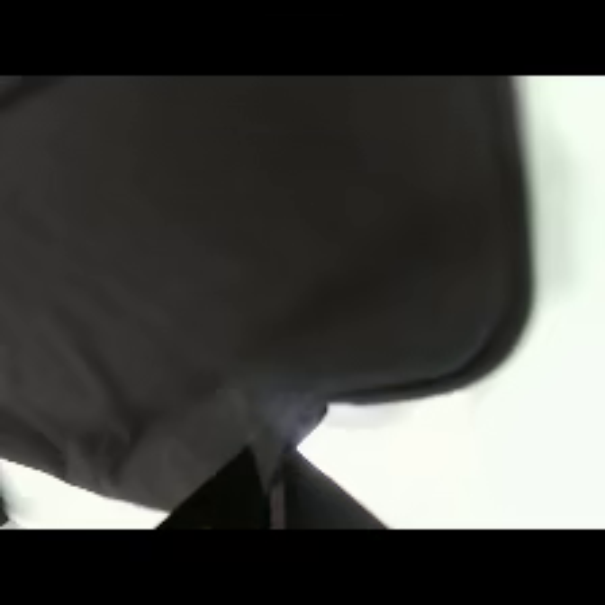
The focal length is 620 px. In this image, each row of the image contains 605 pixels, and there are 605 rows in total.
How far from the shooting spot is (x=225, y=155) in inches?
7.91

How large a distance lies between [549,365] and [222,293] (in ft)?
0.382

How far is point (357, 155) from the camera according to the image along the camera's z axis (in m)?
0.174

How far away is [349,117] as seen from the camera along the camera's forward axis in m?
0.170

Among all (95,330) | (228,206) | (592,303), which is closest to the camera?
(592,303)

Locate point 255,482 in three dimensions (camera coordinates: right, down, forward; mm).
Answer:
(-2, 37, 159)

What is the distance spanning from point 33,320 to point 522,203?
24.8 centimetres

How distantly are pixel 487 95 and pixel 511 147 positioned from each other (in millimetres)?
13

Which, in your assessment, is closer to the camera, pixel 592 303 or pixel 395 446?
pixel 592 303

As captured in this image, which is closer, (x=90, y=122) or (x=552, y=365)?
(x=552, y=365)

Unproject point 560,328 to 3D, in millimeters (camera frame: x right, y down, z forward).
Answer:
(78, -2, 162)

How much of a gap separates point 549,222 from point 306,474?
8.8cm

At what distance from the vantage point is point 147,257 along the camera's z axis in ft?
0.819

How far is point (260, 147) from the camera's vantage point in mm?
192

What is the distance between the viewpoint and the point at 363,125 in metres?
0.169

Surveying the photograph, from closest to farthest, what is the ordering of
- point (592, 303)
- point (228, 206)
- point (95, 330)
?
point (592, 303) → point (228, 206) → point (95, 330)

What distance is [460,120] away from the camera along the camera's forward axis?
0.502 ft

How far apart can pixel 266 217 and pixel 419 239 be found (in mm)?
53

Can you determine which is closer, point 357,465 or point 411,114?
point 411,114

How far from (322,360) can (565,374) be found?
8.2 cm

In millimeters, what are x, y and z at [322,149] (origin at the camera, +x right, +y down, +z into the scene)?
(17, -54, 179)

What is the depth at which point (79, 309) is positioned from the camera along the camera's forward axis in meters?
0.295

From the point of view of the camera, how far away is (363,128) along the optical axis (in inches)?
6.65
